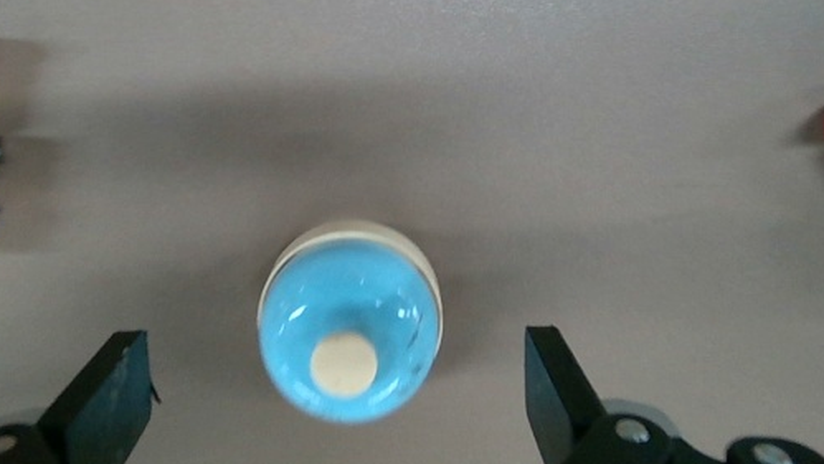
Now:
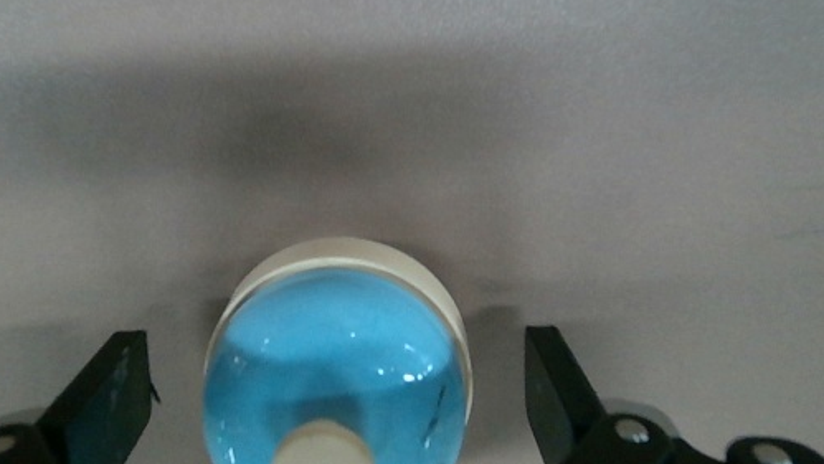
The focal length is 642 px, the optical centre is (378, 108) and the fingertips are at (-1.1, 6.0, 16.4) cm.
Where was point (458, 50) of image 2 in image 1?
[433, 91]
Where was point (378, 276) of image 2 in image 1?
[379, 244]
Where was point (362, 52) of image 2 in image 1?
[368, 92]
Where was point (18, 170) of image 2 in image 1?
[129, 172]
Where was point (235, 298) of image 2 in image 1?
[281, 260]
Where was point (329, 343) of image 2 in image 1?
[347, 286]
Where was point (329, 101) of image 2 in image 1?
[344, 126]
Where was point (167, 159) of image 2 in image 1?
[234, 164]
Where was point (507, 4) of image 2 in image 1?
[466, 60]
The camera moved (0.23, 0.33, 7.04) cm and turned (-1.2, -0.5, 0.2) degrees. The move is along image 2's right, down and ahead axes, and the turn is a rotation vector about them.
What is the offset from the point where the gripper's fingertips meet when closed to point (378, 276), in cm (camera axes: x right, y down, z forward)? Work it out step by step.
Match in image 1: (379, 244)
Lens distortion: small
Without the rotation = (379, 244) rotated by (1.2, 0.5, -0.2) degrees = (385, 230)
Parallax in y = 230 - 276 = -46 px
Pixels from centre = 230 - 108 = 122 px
Depth = (focal length * move down - pixels from centre * move ahead) / parallax = (642 * 0.33 - 122 * 7.04) / (-46) = (211.86 - 858.88) / (-46) = -647.02 / (-46) = 14.1 cm
Right of the camera = (x - centre x) * depth / focal length = (378 - 378) * 14.1 / 642 = 0.0 cm
Down from the camera = (y - centre y) * depth / focal length = (276 - 108) * 14.1 / 642 = 3.7 cm
Offset = (right, down, depth) - fingertips = (0.0, 3.7, 14.1) - (-1.1, 6.0, 16.4) = (1.1, -2.3, -2.3) cm
Is that point where the fingertips would close? no
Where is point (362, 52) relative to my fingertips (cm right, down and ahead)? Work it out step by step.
Match in image 1: (368, 92)
Lens distortion: small
Without the rotation = (368, 92) rotated by (1.2, 0.5, -0.2) degrees = (374, 79)
Parallax in y = 79 - 52 = 27 px
Pixels from centre = 79 - 108 = -29 px
Depth = (focal length * move down - pixels from centre * move ahead) / parallax = (642 * 0.33 - (-29) * 7.04) / 27 = (211.86 - (-204.16)) / 27 = 416.02 / 27 = 15.4 cm
Right of the camera = (x - centre x) * depth / focal length = (362 - 378) * 15.4 / 642 = -0.4 cm
Down from the camera = (y - centre y) * depth / focal length = (52 - 108) * 15.4 / 642 = -1.3 cm
Offset = (right, down, depth) - fingertips = (-0.4, -1.3, 15.4) - (-1.1, 6.0, 16.4) = (0.7, -7.3, -1.0) cm
Is that point where the fingertips would close? no
